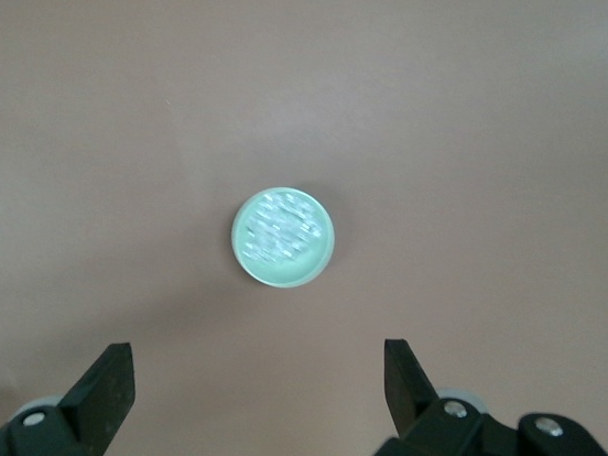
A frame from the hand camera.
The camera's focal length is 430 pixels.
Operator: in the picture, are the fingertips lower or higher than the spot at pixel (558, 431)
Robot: higher
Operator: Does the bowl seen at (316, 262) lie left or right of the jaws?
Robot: right
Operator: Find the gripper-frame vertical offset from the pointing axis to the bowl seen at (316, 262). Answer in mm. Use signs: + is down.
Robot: 86
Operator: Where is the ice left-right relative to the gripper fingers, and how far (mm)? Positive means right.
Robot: 9
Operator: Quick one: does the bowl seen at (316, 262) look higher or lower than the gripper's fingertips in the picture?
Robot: higher
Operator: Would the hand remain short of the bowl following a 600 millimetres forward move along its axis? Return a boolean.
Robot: false
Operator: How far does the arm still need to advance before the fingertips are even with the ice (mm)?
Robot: 439
